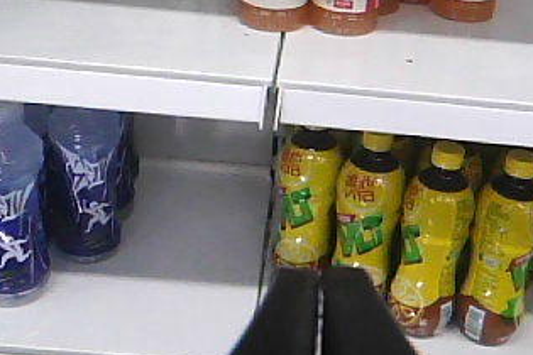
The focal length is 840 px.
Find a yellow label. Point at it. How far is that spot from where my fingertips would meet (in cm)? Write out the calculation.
Where the fingertips would meet: pixel (322, 326), depth ≈ 12.0 cm
Yellow label: pixel (310, 171), depth ≈ 83.2 cm
Forward = object depth − fingertip depth = 83.2 − 12.0 = 71.2 cm
Right of the fingertips ≈ -1.1 cm
Down from the fingertips ≈ 2.3 cm
Distance = √(forward² + right² + down²) = √(71.2² + (-1.1)² + 2.3²) = 71.2 cm
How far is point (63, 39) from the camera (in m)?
0.696
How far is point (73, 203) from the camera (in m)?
0.877
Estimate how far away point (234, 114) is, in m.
0.659
